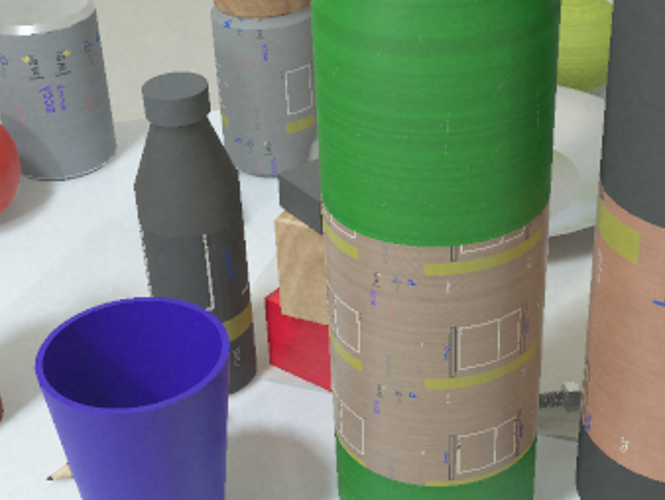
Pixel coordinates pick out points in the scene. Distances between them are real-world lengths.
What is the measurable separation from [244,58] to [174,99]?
9.12 inches

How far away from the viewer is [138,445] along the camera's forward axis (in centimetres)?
48.6

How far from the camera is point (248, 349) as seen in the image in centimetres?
64.3

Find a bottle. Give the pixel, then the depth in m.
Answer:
(193, 213), 0.585 m

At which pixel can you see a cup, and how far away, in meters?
(144, 451), 0.489 meters

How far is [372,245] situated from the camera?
18.69 inches

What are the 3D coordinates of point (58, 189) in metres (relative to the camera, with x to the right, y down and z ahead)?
(-0.181, -0.040, 0.840)

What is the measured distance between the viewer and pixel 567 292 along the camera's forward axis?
2.323ft

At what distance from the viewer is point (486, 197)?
45.9cm

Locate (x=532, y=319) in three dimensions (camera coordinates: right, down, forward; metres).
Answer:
(0.078, 0.027, 0.506)

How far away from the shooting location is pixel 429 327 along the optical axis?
48.5 centimetres

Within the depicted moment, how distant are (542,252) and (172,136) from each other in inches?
7.05

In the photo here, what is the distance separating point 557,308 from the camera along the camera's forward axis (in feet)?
2.283

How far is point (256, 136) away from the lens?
81.8 cm

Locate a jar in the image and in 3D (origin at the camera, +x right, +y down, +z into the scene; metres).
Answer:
[264, 65], at (-0.042, -0.113, 0.791)
